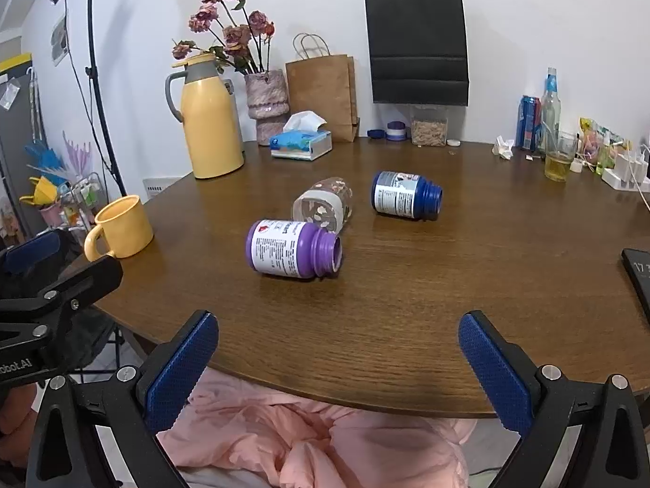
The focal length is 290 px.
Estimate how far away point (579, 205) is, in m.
0.427
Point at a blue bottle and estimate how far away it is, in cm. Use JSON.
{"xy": [402, 194], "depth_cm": 39.6}
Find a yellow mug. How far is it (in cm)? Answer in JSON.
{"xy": [124, 226], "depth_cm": 37.6}
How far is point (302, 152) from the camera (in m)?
0.695
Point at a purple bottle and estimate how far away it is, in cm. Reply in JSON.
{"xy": [300, 249], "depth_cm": 29.6}
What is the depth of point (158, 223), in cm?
48.7
